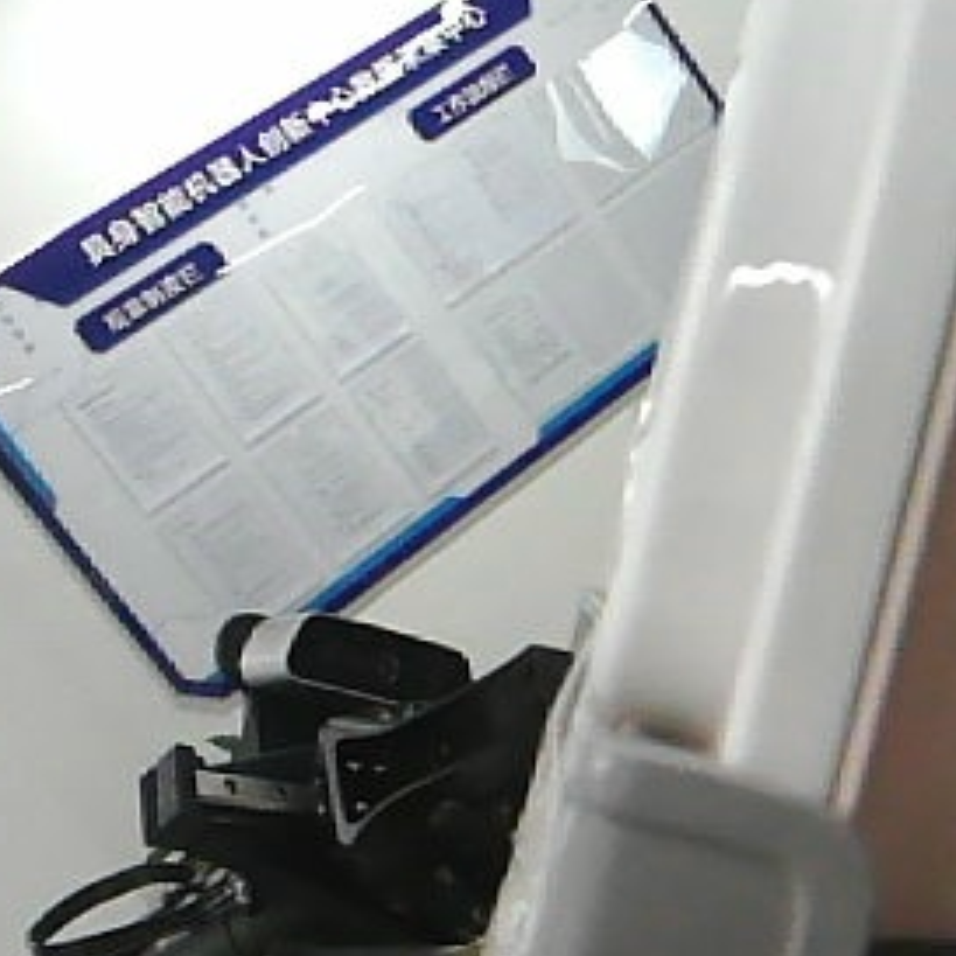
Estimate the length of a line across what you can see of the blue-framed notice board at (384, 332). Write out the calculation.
True size ≈ 80.6 cm
Edge pixels: (246, 124), (492, 494)
Size in the image = √((492 − 246)² + (494 − 124)²) = 444 px
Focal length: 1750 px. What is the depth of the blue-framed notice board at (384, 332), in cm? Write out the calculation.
Distance = focal length × true size ÷ size in the image = 1750 × 80.6 ÷ 444 = 317.7 cm
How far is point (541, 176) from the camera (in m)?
3.374
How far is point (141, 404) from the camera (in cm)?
307.8
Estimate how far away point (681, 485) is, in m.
0.096
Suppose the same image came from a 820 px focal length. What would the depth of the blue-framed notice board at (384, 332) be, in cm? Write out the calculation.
Distance = focal length × true size ÷ size in the image = 820 × 80.6 ÷ 444 = 148.9 cm
